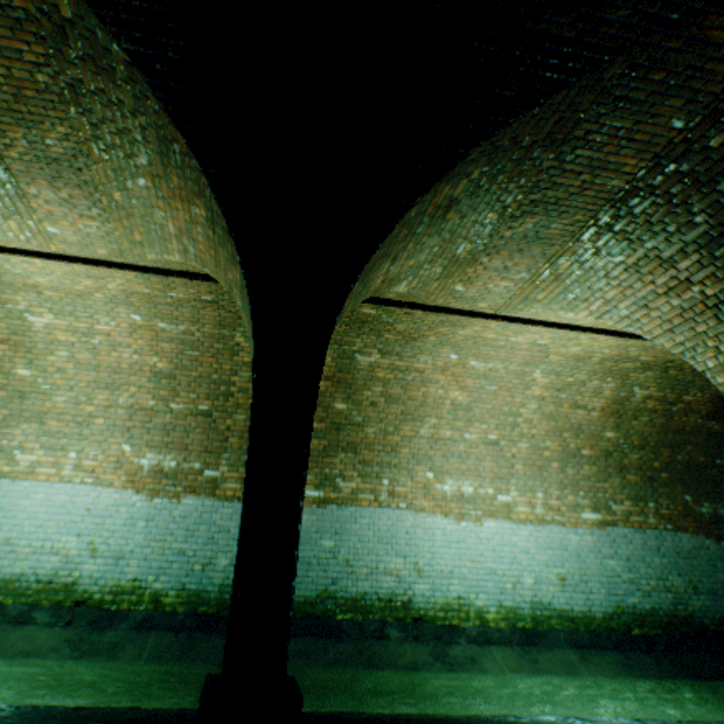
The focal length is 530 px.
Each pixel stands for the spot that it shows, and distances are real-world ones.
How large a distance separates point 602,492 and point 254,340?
8121 mm

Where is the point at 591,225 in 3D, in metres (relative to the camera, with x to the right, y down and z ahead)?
(2.38, -1.44, 5.48)

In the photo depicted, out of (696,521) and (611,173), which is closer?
(611,173)

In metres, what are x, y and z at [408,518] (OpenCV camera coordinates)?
(0.76, 2.59, 9.02)

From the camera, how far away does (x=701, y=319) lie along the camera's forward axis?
5.63 meters

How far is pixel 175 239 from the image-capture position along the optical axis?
554cm

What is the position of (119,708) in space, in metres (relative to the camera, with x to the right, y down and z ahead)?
(-1.67, 2.37, 3.75)

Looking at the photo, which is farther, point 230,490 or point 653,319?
point 230,490

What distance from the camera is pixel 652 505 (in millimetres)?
10007

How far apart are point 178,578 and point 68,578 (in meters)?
1.54

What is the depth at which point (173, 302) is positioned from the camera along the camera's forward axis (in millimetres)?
7427

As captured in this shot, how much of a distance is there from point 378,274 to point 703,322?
3.48 meters

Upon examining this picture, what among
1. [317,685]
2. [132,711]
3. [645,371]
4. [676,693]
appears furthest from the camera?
[645,371]

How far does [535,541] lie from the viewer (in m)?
9.35

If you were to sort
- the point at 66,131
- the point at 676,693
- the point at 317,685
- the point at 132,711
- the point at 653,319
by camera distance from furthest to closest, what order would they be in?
the point at 676,693
the point at 317,685
the point at 653,319
the point at 66,131
the point at 132,711

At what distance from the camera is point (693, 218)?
4.96 m

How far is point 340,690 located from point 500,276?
5448 millimetres

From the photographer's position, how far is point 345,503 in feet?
29.1

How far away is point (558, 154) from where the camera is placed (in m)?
4.57

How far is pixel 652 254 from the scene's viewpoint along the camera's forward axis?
5514 mm

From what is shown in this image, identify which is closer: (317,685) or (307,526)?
(317,685)

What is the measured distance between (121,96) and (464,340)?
18.9ft

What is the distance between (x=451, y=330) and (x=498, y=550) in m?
3.97
